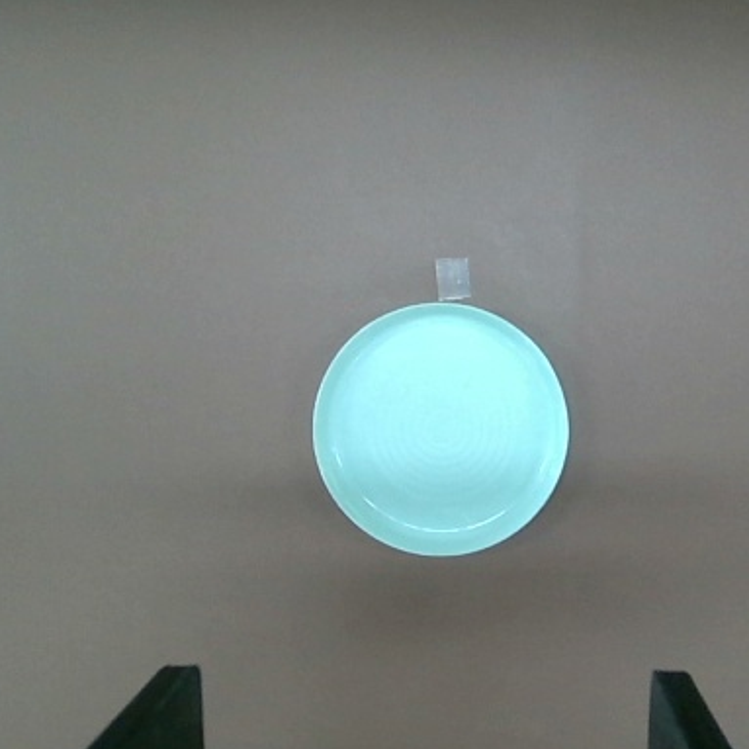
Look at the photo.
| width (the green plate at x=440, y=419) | 7.3in |
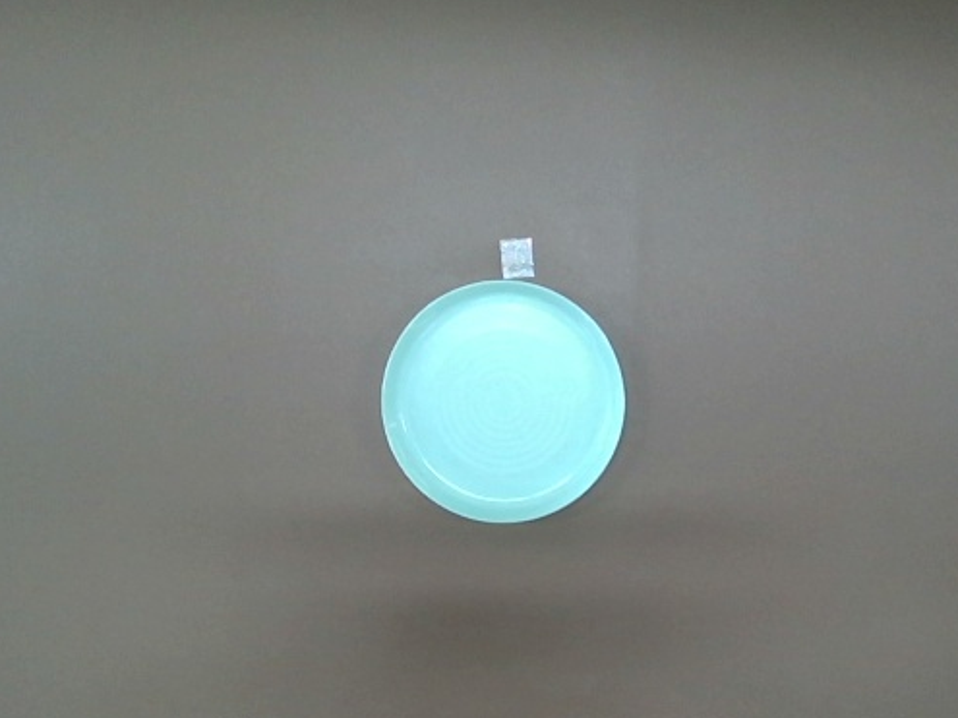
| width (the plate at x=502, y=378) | 7.3in |
